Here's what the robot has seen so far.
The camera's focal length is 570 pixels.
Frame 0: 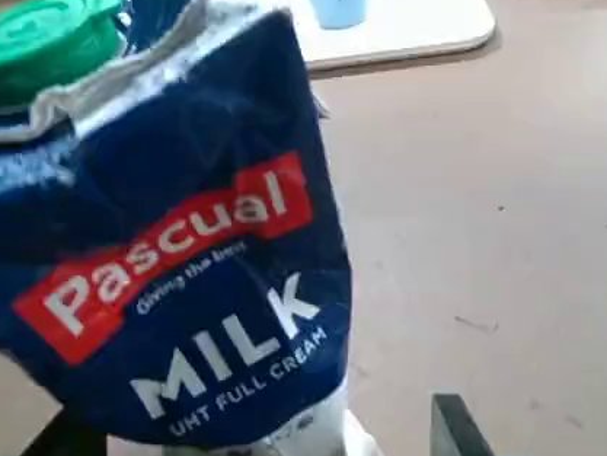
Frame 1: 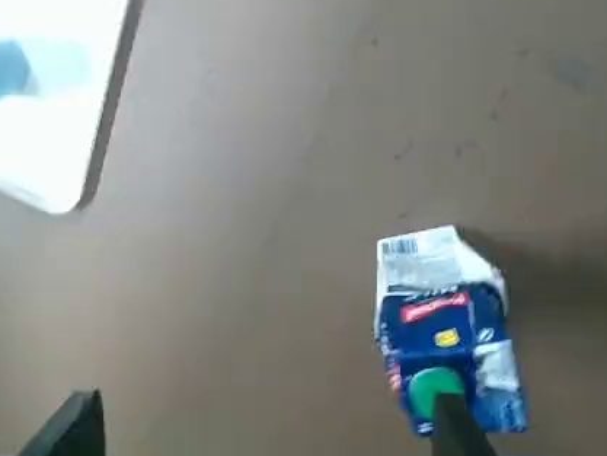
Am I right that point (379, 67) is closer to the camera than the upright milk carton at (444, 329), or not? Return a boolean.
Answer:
false
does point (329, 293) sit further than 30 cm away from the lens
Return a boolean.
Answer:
true
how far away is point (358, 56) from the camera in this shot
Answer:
about 48.9 cm
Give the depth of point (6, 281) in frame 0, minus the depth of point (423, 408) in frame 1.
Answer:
-27.3 cm
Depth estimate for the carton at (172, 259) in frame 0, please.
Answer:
about 10.3 cm
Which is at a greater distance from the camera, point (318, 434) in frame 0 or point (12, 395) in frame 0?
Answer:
point (12, 395) in frame 0
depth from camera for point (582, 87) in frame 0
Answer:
about 40.6 cm
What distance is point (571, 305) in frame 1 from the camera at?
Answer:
about 51.0 cm
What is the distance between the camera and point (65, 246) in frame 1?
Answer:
about 61.8 cm
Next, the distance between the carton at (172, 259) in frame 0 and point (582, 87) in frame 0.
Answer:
about 39.5 cm
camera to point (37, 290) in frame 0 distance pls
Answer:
about 9.3 cm
